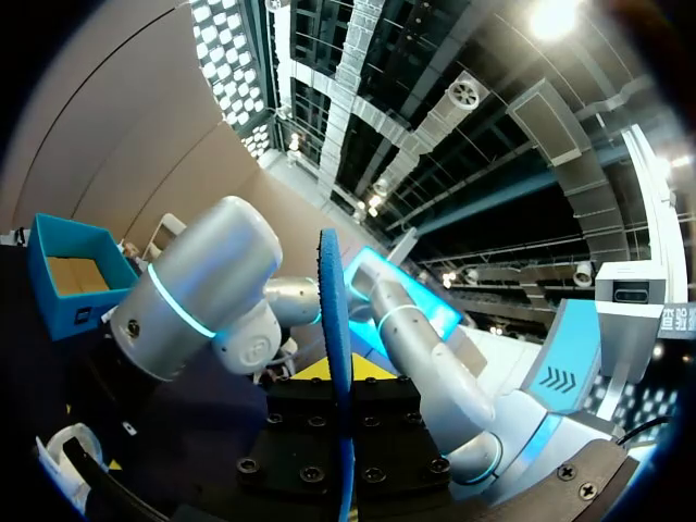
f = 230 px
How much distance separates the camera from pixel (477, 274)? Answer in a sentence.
Measured from the camera, pixel (477, 274) is 827 cm away.
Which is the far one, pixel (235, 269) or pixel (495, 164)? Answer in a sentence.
Between pixel (235, 269) and pixel (495, 164), the one lying at greater depth is pixel (495, 164).
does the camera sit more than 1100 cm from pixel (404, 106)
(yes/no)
No.
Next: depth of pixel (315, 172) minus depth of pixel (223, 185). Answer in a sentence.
Pixel (315, 172) sits deeper in the scene than pixel (223, 185), by 747 cm.
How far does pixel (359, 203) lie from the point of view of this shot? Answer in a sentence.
Seen from the camera, pixel (359, 203) lies at a depth of 974 cm.
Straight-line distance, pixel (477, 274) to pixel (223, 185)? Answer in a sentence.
Between pixel (477, 274) and pixel (223, 185), the distance is 915 cm.
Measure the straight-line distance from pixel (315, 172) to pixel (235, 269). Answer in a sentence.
The 3D distance between pixel (315, 172) and pixel (235, 269) comes to 1047 cm.
